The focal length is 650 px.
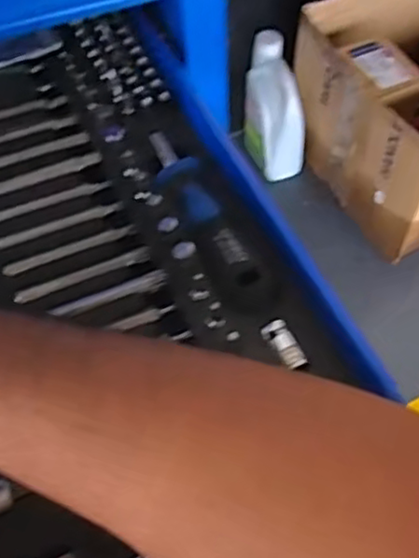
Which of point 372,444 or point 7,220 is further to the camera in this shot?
point 7,220

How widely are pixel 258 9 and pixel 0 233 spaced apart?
833mm

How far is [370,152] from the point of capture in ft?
3.33

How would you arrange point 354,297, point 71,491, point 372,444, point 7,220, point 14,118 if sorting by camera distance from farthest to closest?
point 354,297 → point 14,118 → point 7,220 → point 71,491 → point 372,444

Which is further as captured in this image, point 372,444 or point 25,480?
point 25,480

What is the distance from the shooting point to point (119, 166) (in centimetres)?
40.3

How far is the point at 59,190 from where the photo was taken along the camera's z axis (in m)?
0.40

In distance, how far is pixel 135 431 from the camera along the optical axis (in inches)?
7.81

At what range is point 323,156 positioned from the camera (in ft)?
3.69

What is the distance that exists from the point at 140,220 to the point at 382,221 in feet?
2.41

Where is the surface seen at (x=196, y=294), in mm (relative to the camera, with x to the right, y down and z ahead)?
(-6, 9, 350)

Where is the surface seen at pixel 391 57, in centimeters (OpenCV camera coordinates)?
(28.7, -34.4, 102.5)

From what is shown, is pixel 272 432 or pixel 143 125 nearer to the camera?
pixel 272 432

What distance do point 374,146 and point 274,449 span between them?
0.89m

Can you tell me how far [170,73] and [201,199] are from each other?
97mm

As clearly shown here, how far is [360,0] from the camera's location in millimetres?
1122

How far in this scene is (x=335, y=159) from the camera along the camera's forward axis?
1104 mm

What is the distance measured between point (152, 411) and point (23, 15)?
1.011ft

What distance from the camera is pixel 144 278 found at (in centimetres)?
35.9

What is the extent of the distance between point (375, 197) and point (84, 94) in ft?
2.30

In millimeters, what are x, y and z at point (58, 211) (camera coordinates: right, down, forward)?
(-85, -37, 389)

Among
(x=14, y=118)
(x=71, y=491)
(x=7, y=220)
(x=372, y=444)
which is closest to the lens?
(x=372, y=444)

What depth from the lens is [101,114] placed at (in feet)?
1.37
